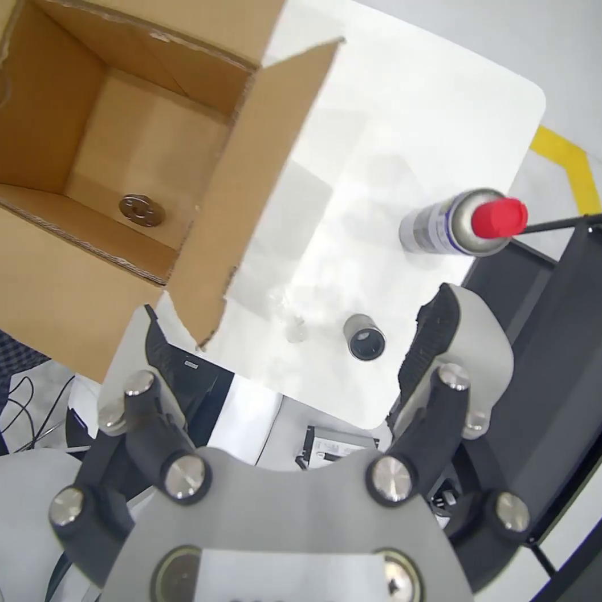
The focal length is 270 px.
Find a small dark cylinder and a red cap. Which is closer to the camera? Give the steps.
Small dark cylinder: at (365, 338), depth ≈ 37.2 cm
Red cap: at (500, 218), depth ≈ 21.5 cm
Comparison: 21.5 < 37.2
Closer to the camera: red cap
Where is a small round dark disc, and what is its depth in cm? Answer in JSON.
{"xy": [141, 210], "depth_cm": 39.8}
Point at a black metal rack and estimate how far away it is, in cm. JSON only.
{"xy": [588, 320], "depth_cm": 59.9}
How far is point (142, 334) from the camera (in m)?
0.098
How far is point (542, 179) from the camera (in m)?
0.919
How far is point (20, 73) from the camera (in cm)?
29.1
